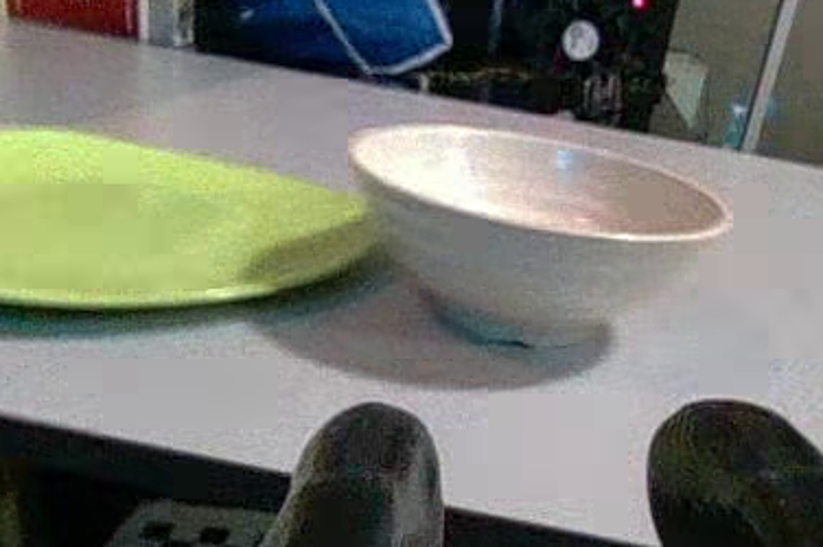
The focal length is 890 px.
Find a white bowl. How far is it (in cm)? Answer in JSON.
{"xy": [528, 235], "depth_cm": 30.4}
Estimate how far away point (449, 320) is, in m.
0.376
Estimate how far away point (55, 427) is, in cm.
26.8
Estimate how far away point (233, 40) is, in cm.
102.1
